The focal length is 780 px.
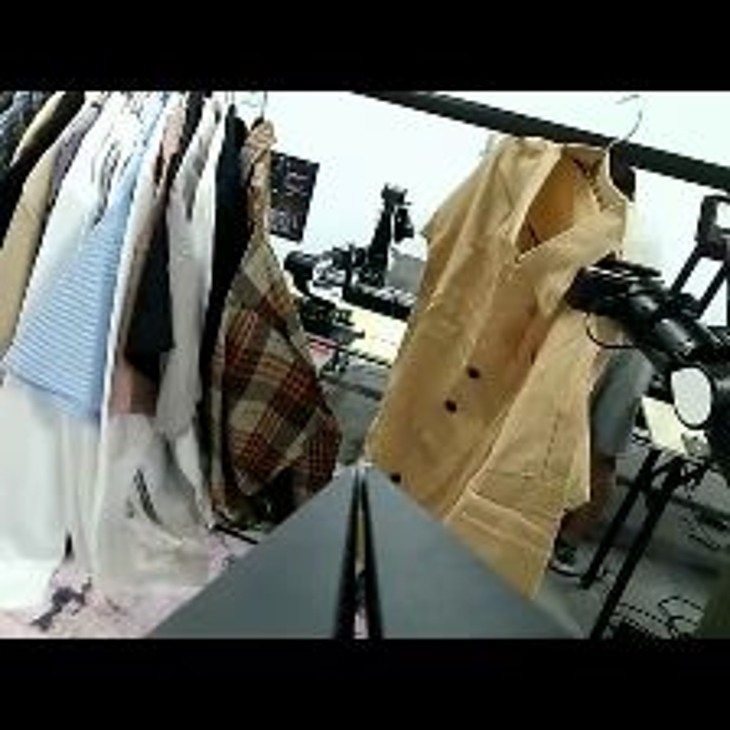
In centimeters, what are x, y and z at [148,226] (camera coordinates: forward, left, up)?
(88.3, 21.7, 17.1)

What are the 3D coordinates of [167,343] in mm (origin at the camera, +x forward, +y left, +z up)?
(889, 196, 38)

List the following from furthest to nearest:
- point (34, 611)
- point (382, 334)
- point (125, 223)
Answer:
1. point (382, 334)
2. point (125, 223)
3. point (34, 611)

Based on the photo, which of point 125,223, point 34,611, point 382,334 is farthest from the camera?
point 382,334

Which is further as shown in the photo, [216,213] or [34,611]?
[216,213]

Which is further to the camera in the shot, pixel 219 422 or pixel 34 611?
pixel 219 422

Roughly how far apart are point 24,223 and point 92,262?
111 millimetres

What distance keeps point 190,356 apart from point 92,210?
0.20 meters

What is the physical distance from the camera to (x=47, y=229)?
873 millimetres

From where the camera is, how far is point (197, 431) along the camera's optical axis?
1.02 meters

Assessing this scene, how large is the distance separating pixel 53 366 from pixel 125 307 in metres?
0.10

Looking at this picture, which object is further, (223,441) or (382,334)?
(382,334)

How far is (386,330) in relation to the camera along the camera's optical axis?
2.61m

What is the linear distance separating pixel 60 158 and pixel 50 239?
110 mm

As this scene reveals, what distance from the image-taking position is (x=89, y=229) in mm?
873

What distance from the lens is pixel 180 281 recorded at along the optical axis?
898 mm

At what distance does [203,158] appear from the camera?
938 mm

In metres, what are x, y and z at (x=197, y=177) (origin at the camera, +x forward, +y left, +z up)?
(0.920, 0.169, 0.235)

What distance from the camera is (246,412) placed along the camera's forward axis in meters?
0.98

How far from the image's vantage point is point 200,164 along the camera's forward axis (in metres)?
0.93

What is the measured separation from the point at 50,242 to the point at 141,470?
30.1cm

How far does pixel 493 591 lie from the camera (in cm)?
12.5

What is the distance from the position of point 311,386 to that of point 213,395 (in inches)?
4.83
